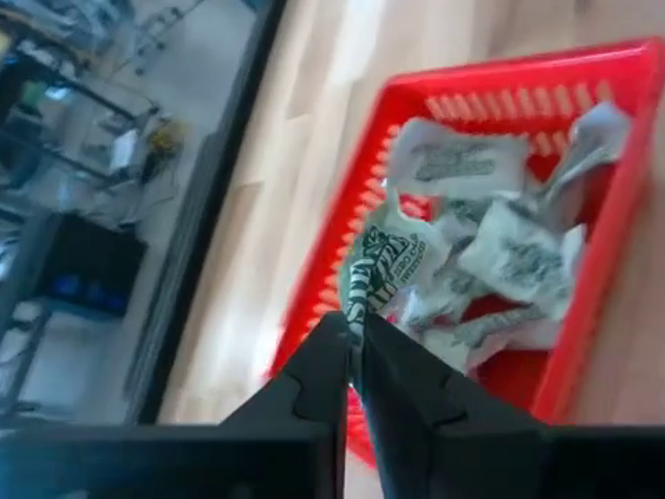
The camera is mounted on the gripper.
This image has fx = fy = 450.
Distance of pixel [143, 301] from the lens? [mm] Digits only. 2336
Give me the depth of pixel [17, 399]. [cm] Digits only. 262.5
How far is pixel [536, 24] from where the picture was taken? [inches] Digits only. 9.3
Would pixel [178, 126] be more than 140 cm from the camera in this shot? yes
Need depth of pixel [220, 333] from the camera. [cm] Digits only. 32.4
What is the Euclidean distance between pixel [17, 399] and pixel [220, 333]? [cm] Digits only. 307.1
